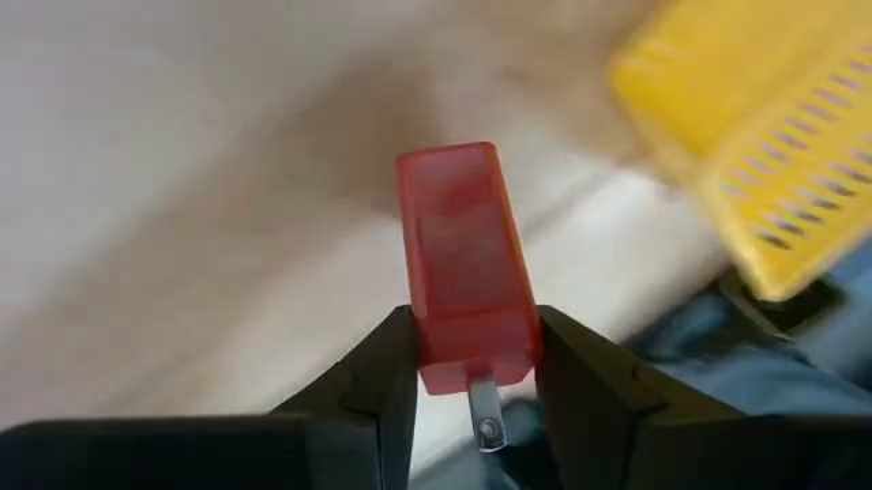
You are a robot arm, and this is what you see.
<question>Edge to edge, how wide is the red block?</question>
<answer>2.5 centimeters, roughly.</answer>
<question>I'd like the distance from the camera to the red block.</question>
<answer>About 9.5 centimeters from the camera.</answer>
